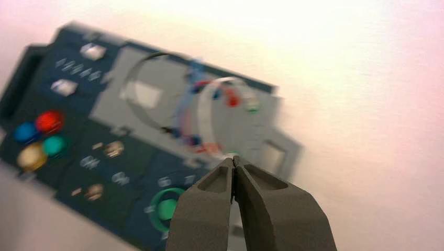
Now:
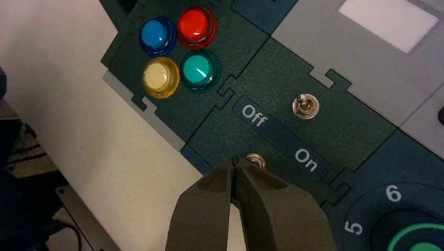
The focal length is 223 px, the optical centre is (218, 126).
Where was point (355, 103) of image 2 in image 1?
[137, 140]
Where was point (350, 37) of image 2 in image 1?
[127, 108]
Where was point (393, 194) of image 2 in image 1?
[167, 181]
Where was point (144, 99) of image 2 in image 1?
[24, 173]
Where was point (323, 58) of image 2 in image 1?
[118, 121]
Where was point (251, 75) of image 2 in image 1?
[84, 140]
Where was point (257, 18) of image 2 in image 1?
[82, 109]
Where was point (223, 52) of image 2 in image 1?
[67, 131]
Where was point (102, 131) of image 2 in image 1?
[12, 211]
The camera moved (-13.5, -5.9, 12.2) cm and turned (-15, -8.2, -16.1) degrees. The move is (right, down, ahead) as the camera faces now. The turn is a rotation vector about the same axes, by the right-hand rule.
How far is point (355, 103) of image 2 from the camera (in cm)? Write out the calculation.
Same point in image 1: (137, 140)
Lens distortion: small
Without the rotation = (137, 140) rotated by (15, 8.2, 16.1) degrees = (177, 64)
Parallax in x = 177 - 355 = -178 px
Pixels from centre = 177 - 218 = -41 px
Depth = (focal length * move right - pixels from centre * move ahead) / parallax = (223 * (-13.5) - (-41) * 12.2) / (-178) = (-3010.5 - (-500.2)) / (-178) = -2510.3 / (-178) = 14.1 cm
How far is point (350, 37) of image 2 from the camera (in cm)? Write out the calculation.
Same point in image 1: (127, 108)
Lens distortion: small
Without the rotation = (127, 108) rotated by (15, 8.2, 16.1) degrees = (174, 28)
Parallax in x = 174 - 350 = -176 px
Pixels from centre = 174 - 218 = -44 px
Depth = (focal length * move right - pixels from centre * move ahead) / parallax = (223 * (-13.5) - (-44) * 12.2) / (-176) = (-3010.5 - (-536.8)) / (-176) = -2473.7 / (-176) = 14.1 cm
